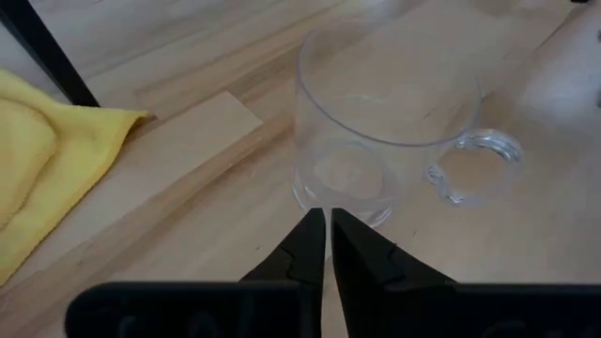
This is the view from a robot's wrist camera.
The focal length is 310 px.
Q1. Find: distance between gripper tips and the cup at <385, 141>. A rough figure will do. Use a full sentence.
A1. The cup at <385, 141> sits 4 inches from the gripper's fingertips.

